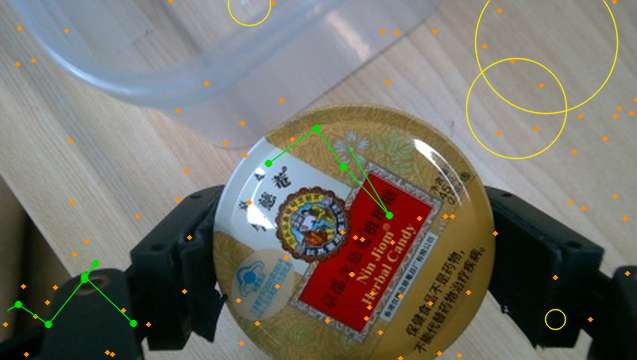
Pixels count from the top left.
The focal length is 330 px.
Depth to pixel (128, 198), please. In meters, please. 0.180
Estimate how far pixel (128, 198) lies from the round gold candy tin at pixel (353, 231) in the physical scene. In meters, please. 0.156
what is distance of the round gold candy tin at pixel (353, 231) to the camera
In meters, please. 0.072
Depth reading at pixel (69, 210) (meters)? 0.179
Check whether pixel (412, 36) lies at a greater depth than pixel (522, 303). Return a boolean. true
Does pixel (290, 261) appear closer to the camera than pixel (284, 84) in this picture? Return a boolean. true
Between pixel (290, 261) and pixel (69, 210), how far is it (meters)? 0.168
